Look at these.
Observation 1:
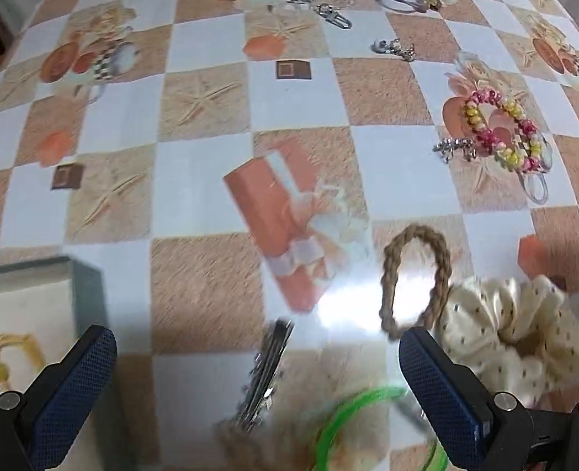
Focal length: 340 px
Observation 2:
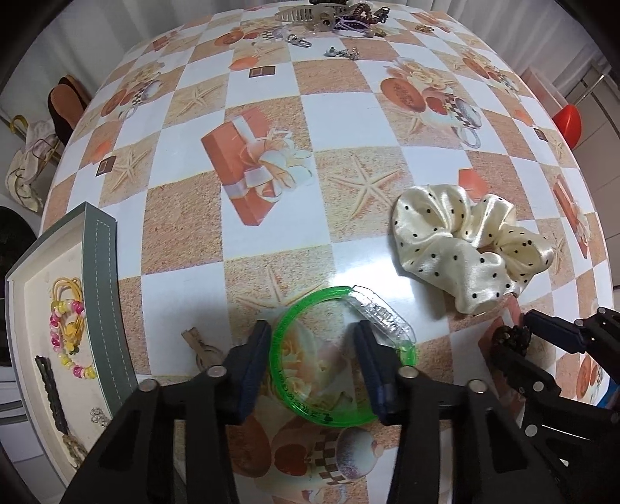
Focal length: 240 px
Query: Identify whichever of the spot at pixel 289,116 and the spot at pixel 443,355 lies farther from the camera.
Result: spot at pixel 289,116
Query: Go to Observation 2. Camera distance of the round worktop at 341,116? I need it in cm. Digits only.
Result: 16.0
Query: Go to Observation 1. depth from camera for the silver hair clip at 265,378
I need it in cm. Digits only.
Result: 17.0
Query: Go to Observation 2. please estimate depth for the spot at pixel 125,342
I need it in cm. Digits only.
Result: 12.1
